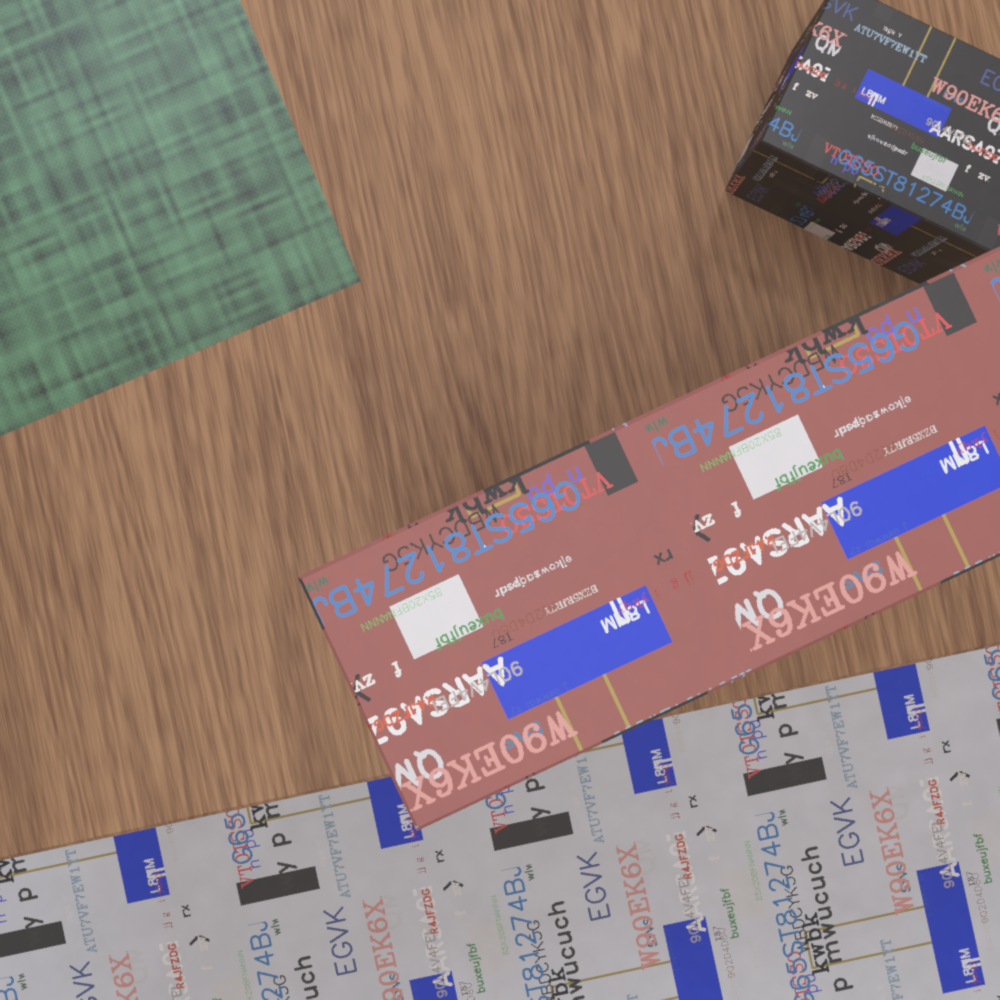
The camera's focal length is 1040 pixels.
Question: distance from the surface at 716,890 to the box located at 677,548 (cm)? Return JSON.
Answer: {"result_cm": 113.3}

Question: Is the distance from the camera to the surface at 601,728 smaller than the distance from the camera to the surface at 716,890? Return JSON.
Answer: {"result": true}

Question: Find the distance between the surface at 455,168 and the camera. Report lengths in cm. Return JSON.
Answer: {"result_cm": 47.3}

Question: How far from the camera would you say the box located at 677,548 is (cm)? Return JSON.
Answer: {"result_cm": 21.1}

